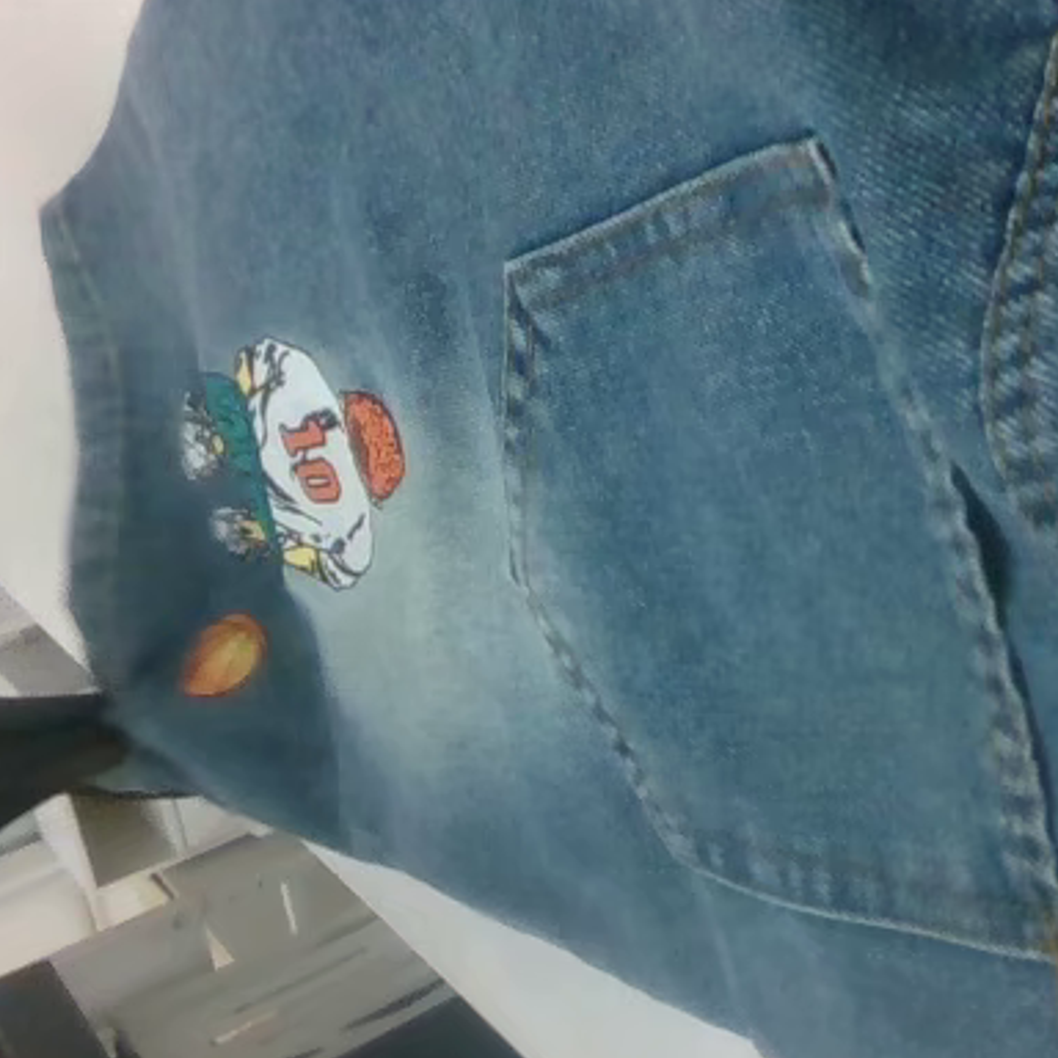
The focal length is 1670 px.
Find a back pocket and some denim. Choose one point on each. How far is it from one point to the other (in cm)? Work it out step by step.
Back pocket: pixel (750, 574), depth ≈ 27.4 cm
Denim: pixel (885, 436), depth ≈ 23.1 cm
Gap in the image plane ≈ 2.4 cm
Depth gap = 27.4 - 23.1 = 4.3 cm
Total distance = √(gap in the image plane² + depth gap²) = √(2.4² + 4.3²) = 4.9 cm
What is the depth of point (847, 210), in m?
0.216
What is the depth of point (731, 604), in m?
0.281
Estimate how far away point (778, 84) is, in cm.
22.1
